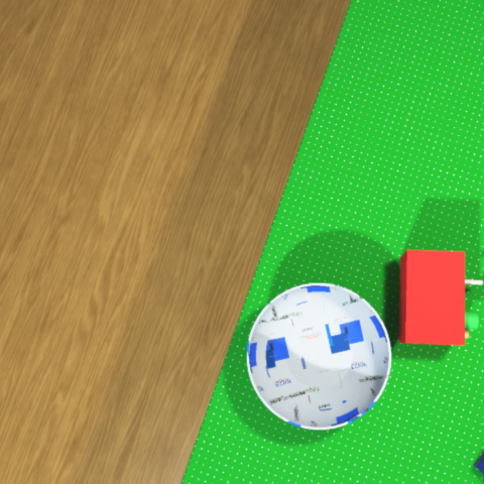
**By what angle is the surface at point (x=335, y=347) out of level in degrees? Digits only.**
0

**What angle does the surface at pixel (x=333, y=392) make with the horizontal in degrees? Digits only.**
36

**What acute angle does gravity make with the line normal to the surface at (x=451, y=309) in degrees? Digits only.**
0

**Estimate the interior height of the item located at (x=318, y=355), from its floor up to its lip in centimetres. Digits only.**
6.1

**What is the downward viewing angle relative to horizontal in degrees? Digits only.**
79

